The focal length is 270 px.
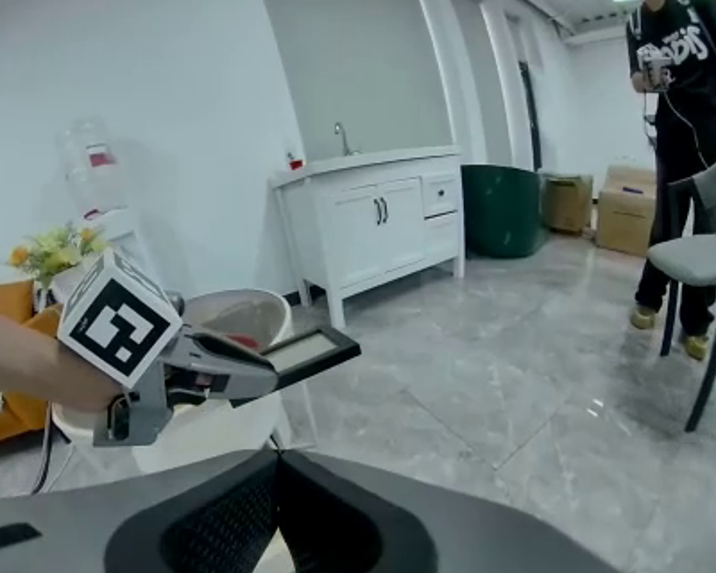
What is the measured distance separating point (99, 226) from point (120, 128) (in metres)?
0.608

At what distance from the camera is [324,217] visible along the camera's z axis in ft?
3.904

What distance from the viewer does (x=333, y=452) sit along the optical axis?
0.693 m

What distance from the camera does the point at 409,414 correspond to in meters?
0.819

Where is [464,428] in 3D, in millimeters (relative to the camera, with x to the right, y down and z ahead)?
(333, 408, 748)

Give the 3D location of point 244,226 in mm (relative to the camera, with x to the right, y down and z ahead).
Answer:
(-630, -355, 1433)

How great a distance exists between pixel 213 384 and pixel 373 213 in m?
1.222

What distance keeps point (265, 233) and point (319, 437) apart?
1.174 metres

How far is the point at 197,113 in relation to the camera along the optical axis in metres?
1.157

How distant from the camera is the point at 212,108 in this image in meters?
1.189

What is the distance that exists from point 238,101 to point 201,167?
1.430 ft

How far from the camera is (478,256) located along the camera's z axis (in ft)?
7.053

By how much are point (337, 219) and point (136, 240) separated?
0.904m

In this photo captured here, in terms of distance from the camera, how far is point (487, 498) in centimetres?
54.0

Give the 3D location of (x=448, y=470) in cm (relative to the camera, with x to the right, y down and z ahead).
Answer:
(25.9, 46.5, 62.7)

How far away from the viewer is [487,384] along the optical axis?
2.988ft

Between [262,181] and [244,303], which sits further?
[262,181]

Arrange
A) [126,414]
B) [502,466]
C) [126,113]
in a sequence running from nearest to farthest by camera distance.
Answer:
[126,414] < [502,466] < [126,113]

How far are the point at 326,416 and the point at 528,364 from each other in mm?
777

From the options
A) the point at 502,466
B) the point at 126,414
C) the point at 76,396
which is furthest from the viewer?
the point at 502,466

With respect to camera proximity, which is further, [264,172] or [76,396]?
[264,172]

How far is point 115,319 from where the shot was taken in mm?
130
